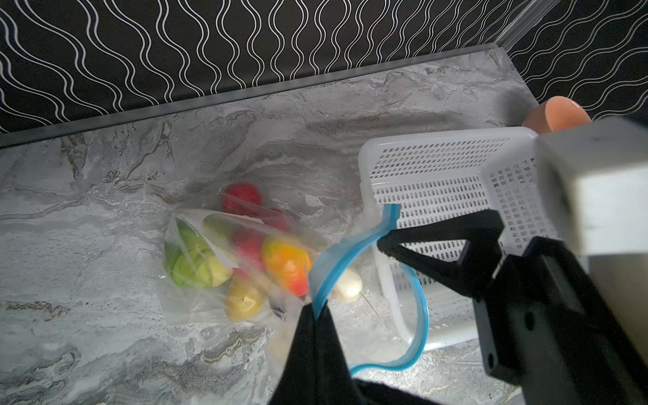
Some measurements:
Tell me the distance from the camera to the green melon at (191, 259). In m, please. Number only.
0.279
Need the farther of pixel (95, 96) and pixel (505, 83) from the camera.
pixel (505, 83)
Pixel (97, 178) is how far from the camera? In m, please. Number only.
0.354
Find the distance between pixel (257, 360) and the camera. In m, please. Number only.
0.323
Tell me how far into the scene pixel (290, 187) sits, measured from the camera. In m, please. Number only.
0.404
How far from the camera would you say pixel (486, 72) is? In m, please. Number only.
0.580
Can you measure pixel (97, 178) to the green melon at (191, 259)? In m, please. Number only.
0.224
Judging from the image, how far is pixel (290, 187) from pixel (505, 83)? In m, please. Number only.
0.610
